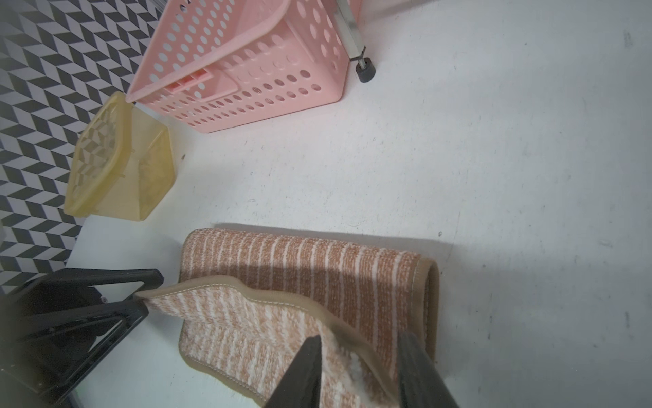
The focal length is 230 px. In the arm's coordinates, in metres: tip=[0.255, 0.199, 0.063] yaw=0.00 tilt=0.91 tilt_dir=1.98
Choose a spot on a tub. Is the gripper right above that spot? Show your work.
Tub: pixel (141, 191)
Spot straight below the gripper: (337, 338)
Offset right in the picture ~ -0.315 m
Offset up in the picture ~ 0.139 m
Picture right, in the arm's axes = (cos(yaw), sin(yaw)) = (cos(0.00), sin(0.00)) = (1.000, 0.000)
Picture up, in the arm's axes = (-sin(yaw), cos(yaw)) = (0.000, 1.000)
Move = offset right * picture right + offset up * picture up = -0.315 * (1.000, 0.000) + 0.139 * (0.000, 1.000) = (-0.315, 0.139) m
Target = tip + move = (0.255, 0.199) + (-0.315, 0.139) = (-0.060, 0.338) m
Distance to move = sqrt((-0.315)**2 + 0.139**2) = 0.344 m
Lined up (within 0.02 m)? 0.344 >= 0.02, so no
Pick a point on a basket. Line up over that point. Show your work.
Basket: pixel (264, 99)
Spot straight below the gripper: (337, 338)
Offset right in the picture ~ -0.088 m
Offset up in the picture ~ 0.177 m
Picture right, in the arm's axes = (cos(yaw), sin(yaw)) = (cos(0.00), sin(0.00)) = (1.000, 0.000)
Picture up, in the arm's axes = (-sin(yaw), cos(yaw)) = (0.000, 1.000)
Move = offset right * picture right + offset up * picture up = -0.088 * (1.000, 0.000) + 0.177 * (0.000, 1.000) = (-0.088, 0.177) m
Target = tip + move = (0.255, 0.199) + (-0.088, 0.177) = (0.167, 0.376) m
Distance to move = sqrt((-0.088)**2 + 0.177**2) = 0.198 m
Lined up already (within 0.02 m)? 0.198 >= 0.02, so no
